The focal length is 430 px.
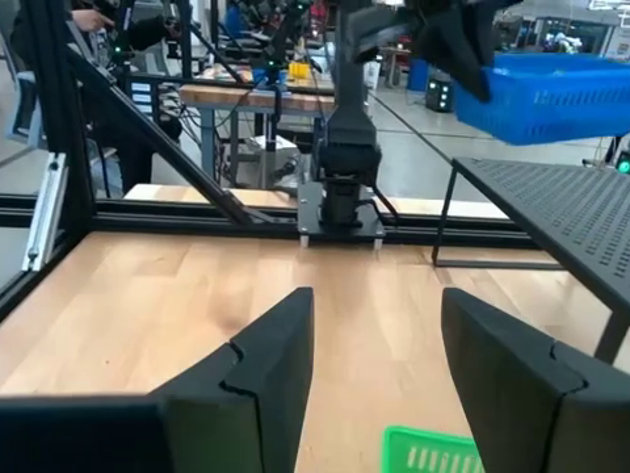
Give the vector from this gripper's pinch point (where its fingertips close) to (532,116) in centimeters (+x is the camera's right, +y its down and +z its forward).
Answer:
(15.6, -11.4, 22.1)

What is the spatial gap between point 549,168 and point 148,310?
0.497 meters

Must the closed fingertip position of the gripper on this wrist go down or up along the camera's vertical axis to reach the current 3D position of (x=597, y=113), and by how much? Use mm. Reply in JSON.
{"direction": "up", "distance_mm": 124}

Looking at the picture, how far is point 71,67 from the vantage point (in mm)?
514

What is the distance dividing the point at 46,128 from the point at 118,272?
0.200 metres

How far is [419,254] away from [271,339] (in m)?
0.560

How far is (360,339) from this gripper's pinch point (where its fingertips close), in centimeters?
34.3

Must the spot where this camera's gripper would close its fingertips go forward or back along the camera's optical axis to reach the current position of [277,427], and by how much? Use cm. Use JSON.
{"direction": "back", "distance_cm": 3.9}

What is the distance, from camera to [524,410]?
0.068 meters

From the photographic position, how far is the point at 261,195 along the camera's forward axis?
0.749m

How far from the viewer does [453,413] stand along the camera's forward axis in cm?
35.9

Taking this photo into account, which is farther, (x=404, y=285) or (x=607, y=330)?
(x=404, y=285)

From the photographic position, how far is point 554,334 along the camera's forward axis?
46.3 centimetres

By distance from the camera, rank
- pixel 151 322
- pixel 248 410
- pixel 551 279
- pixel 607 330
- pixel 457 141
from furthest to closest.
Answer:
pixel 457 141 → pixel 551 279 → pixel 151 322 → pixel 607 330 → pixel 248 410

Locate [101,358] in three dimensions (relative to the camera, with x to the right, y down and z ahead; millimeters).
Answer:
(-190, 109, 395)

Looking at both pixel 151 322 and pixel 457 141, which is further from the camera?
pixel 457 141

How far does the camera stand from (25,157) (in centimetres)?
324.4

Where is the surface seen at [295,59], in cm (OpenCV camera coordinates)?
(-9.3, -89.2, 216.0)

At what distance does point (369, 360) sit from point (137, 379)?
8.18 inches

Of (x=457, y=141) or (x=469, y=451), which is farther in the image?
(x=457, y=141)

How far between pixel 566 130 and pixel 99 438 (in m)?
0.402

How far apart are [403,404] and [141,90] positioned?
1848 mm

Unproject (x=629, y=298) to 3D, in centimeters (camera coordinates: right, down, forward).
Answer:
(19.2, 3.8, 24.8)

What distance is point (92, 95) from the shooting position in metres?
0.532

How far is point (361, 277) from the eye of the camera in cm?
54.6

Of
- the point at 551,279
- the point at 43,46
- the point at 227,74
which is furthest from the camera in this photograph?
the point at 227,74

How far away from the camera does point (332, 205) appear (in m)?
0.614
